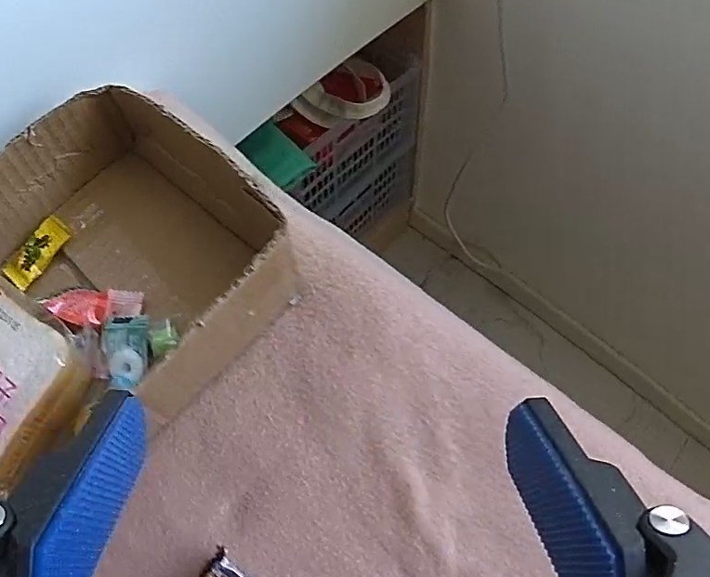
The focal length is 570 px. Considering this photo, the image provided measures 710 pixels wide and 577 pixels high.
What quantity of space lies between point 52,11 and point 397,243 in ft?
2.689

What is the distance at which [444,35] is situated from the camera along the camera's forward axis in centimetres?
68.1

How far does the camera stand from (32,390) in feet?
0.759

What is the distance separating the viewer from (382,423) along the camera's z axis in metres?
0.267

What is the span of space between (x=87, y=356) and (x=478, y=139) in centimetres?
64.5

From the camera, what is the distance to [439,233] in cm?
101.8

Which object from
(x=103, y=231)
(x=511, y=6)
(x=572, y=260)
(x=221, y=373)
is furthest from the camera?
(x=572, y=260)

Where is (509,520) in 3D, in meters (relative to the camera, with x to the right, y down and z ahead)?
(0.073, 0.108, 0.245)

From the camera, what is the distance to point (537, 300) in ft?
3.035

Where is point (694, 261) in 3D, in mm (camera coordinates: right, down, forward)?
(428, -28, 630)

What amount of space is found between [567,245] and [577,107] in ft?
0.795

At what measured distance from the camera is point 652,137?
21.94 inches

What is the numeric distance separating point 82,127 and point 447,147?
622 millimetres

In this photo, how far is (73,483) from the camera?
0.079 metres

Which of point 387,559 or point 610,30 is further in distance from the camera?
point 610,30

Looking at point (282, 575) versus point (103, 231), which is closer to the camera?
point (282, 575)

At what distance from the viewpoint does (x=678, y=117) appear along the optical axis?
515 mm

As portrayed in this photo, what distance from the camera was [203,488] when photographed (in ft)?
0.844

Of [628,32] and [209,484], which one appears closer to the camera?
[209,484]

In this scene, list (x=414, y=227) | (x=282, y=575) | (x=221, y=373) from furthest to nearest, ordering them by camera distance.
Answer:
(x=414, y=227) → (x=221, y=373) → (x=282, y=575)

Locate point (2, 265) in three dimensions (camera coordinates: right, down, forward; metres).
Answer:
(-0.222, -0.012, 0.312)

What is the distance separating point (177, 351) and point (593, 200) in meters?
0.617

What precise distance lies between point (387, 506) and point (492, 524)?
0.050 meters
